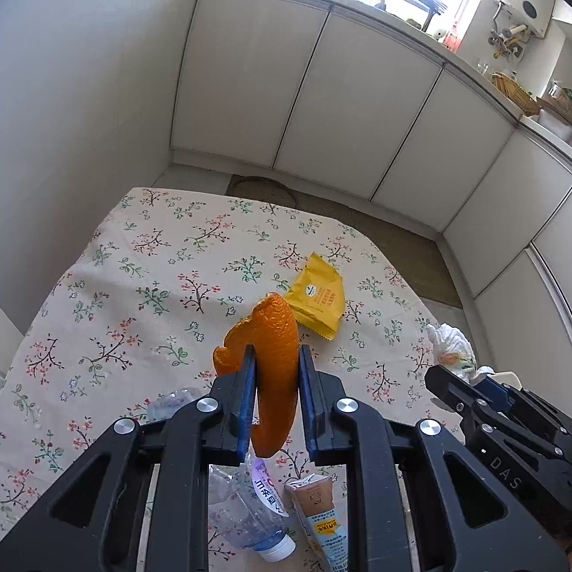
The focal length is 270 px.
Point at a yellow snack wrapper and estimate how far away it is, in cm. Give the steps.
Position in the image: (317, 304)
Edges: (295, 279), (344, 312)
Span in the image = sqrt((344 - 295)^2 + (312 - 279)^2) = 59 px
Actual span: about 7.4 cm
Distance = focal length * actual span / span in the image = 270 * 7.4 / 59 = 33.9 cm
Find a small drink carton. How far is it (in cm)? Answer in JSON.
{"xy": [321, 515], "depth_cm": 15.7}
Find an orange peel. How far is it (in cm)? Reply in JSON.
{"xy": [275, 352], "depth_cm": 10.3}
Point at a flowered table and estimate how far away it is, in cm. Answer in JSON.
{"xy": [139, 282], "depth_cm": 28.4}
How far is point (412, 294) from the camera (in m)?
0.438
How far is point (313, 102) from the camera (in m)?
0.713
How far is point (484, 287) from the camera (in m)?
0.772
